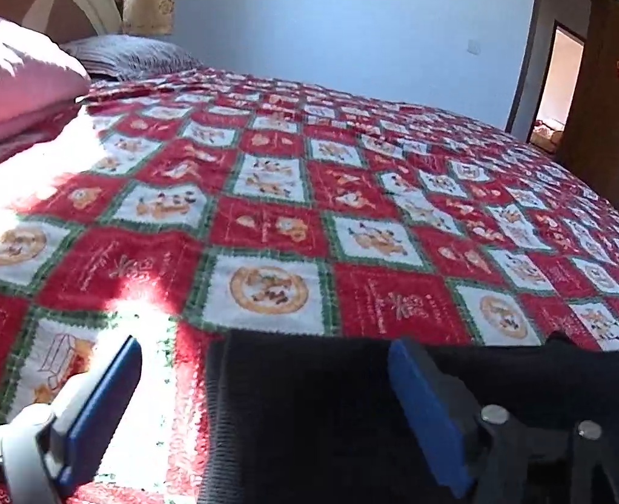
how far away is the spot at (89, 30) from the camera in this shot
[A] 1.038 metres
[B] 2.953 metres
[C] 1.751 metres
A
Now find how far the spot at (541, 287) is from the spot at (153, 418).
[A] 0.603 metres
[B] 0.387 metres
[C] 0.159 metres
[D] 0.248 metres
B
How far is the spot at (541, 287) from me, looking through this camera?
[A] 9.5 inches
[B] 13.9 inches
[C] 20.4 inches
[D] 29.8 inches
B
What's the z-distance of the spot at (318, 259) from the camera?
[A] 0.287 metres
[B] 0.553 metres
A
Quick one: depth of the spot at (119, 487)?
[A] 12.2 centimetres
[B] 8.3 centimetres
A
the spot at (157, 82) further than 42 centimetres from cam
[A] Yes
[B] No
A
